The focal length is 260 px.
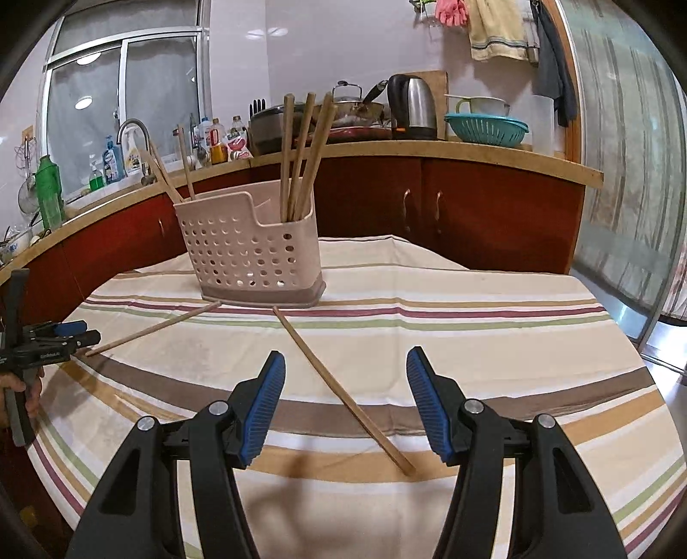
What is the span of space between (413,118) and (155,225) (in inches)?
34.62

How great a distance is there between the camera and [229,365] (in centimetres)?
23.5

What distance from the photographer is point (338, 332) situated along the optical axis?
26.7 cm

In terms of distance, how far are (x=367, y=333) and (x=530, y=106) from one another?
1.074 m

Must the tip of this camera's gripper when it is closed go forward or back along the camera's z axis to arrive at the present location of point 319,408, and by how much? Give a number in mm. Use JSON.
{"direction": "forward", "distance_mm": 62}

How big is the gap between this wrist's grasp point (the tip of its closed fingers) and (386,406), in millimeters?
83

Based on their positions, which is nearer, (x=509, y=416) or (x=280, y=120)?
(x=509, y=416)

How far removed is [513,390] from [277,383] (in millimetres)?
192

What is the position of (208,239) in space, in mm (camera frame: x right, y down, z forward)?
(-168, -61, 288)

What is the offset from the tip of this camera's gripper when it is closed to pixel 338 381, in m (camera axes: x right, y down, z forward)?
(-0.007, 0.040, 0.083)

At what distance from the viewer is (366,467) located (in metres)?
0.146

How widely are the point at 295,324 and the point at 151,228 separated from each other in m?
0.751

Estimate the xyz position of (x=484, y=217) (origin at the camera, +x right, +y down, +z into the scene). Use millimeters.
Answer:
(304, -159, 506)

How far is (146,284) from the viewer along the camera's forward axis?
41.7 cm

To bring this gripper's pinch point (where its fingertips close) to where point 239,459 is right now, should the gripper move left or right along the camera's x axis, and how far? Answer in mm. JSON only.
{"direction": "left", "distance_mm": 32}

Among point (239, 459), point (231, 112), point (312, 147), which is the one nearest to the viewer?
point (239, 459)

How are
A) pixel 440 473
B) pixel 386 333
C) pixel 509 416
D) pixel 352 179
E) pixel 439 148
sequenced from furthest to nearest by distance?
pixel 352 179, pixel 439 148, pixel 386 333, pixel 509 416, pixel 440 473

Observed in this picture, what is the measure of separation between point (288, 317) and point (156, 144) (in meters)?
1.560

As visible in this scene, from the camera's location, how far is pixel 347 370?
0.223 meters

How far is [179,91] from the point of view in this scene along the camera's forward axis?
1.029 m

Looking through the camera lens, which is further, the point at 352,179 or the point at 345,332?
the point at 352,179

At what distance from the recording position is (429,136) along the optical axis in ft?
2.162

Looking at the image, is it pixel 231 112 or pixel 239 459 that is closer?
pixel 239 459

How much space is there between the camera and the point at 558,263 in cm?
43.3

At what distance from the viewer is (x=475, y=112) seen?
2.171ft

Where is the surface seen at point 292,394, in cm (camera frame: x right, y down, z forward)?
(-4.4, 8.7, 20.5)

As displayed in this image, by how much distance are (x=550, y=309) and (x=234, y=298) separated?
16.42 inches
